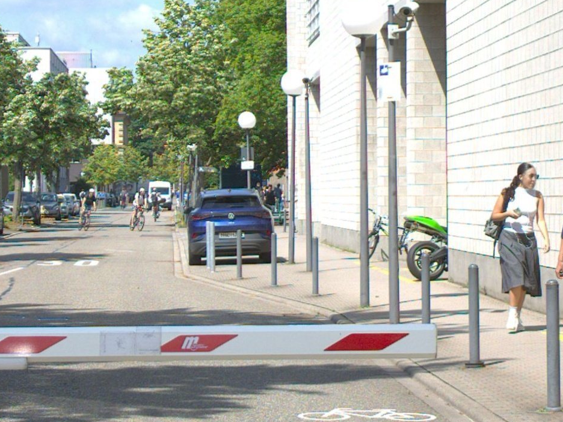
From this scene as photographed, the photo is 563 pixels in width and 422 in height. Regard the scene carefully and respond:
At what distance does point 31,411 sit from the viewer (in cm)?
1368

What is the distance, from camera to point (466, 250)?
31686 millimetres

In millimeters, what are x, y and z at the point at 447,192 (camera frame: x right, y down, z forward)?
(2950, -335, 36890)

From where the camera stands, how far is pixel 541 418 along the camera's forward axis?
517 inches

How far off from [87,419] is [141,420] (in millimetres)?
359

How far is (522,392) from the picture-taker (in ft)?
48.8

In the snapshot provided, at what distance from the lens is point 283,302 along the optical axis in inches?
1124

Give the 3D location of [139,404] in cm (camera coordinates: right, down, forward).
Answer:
(-98, 133, 1420)

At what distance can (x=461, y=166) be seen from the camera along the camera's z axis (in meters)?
36.9

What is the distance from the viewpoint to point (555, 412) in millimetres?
13485

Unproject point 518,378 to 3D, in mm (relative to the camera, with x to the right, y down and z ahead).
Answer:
(1816, 1279, 15889)

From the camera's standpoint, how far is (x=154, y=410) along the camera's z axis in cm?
1379

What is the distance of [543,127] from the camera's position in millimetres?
24948

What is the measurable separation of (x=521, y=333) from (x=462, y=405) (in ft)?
20.6
